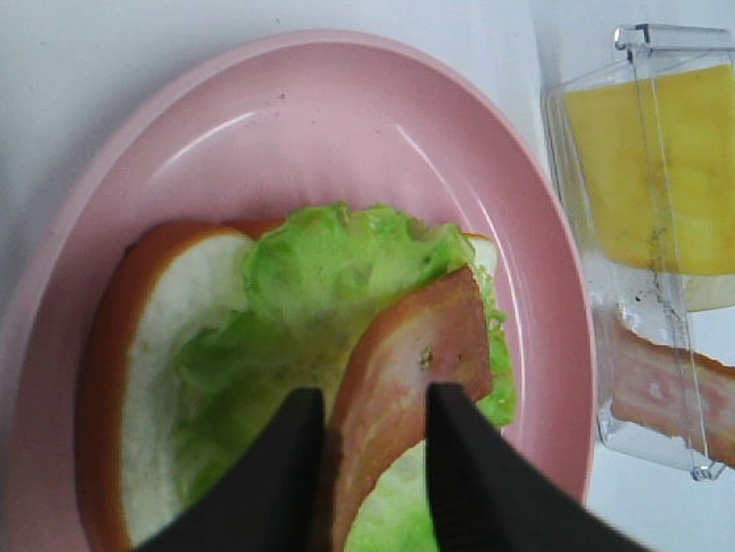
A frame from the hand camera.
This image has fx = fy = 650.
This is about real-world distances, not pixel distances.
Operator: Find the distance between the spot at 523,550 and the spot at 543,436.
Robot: Roughly 195 millimeters.
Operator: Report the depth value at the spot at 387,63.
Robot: Roughly 187 millimeters.
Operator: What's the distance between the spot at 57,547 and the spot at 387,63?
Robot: Roughly 145 millimeters.
